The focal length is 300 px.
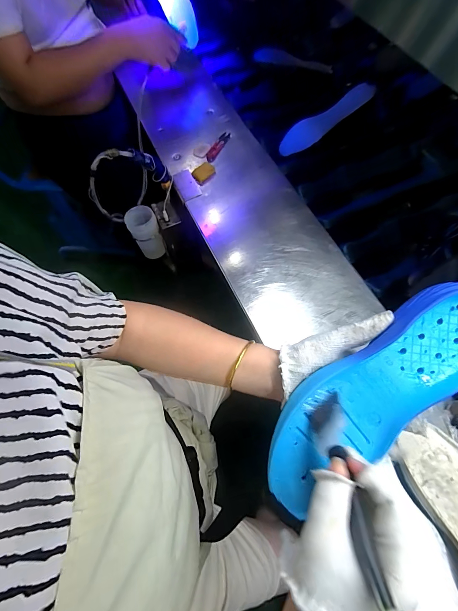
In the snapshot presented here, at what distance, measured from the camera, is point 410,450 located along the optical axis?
462 mm

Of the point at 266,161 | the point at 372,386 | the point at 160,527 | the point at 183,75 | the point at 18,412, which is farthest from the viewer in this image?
the point at 183,75

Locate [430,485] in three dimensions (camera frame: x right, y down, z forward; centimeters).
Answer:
(29.0, 25.9, 43.7)

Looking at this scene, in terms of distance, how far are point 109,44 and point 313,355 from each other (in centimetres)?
80.3

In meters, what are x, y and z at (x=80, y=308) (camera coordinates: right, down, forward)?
(-0.136, 0.003, 0.277)

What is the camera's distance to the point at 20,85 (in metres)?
0.699

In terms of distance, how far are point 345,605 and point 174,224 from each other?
27.74 inches

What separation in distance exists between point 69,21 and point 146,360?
89.5 centimetres

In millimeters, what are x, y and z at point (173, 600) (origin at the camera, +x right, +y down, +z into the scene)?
(-40, 216, 222)

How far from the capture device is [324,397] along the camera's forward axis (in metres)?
0.300

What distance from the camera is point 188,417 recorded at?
43.6 cm

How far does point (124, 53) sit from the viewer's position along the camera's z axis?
701 millimetres

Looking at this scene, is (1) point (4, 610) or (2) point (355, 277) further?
(2) point (355, 277)

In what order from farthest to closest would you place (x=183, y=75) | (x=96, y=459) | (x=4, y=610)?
1. (x=183, y=75)
2. (x=96, y=459)
3. (x=4, y=610)

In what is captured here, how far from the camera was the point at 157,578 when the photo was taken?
0.211 metres

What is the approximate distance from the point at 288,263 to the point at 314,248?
6.6 centimetres

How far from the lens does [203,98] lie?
851mm

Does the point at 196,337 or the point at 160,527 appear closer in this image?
the point at 160,527

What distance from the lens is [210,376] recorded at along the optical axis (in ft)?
1.126

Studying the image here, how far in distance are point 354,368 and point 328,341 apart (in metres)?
0.035

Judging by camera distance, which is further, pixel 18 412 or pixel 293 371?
pixel 293 371

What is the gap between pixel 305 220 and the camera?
0.657 m

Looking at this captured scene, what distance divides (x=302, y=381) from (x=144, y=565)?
19.7cm
